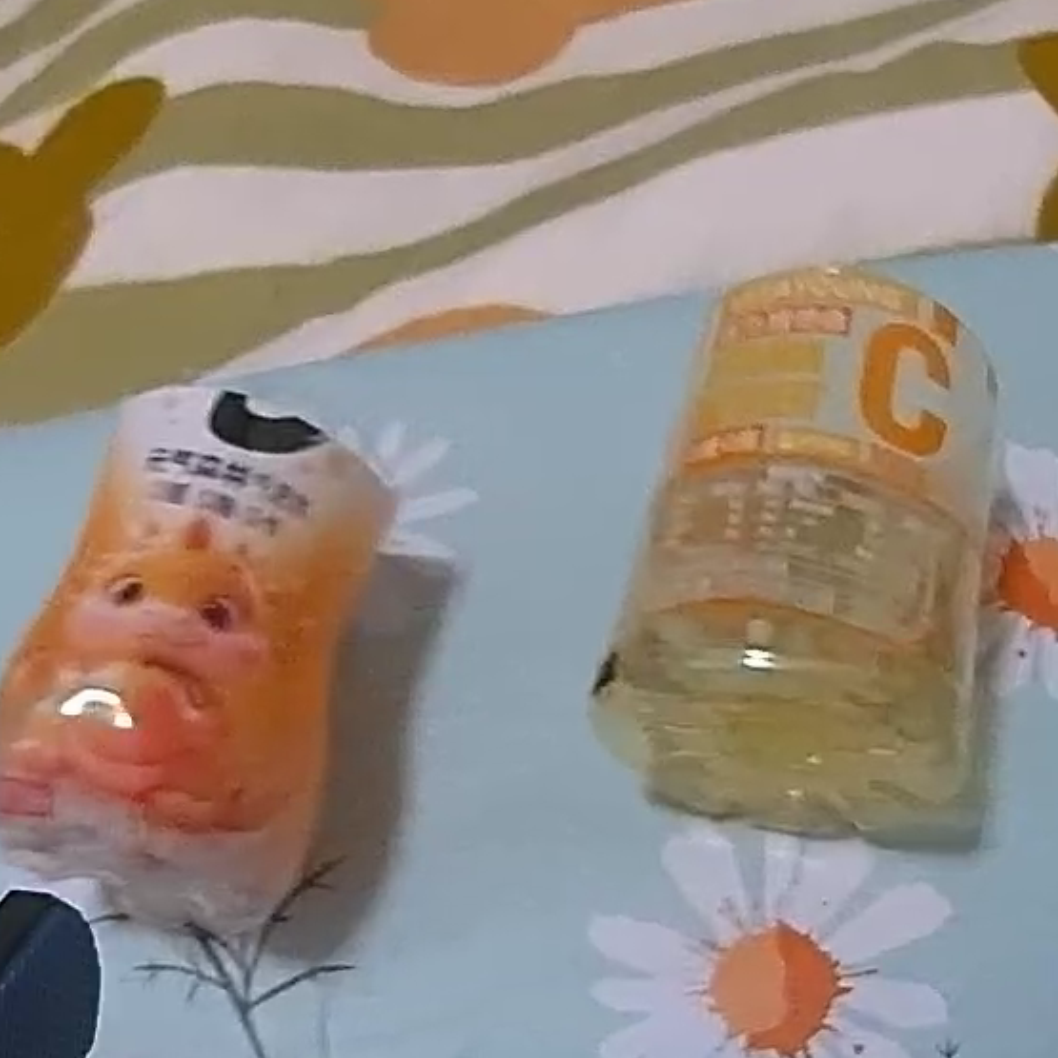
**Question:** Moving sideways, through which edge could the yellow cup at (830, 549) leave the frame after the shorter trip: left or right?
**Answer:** Right

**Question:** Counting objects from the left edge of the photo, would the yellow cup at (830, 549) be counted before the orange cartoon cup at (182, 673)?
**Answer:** No

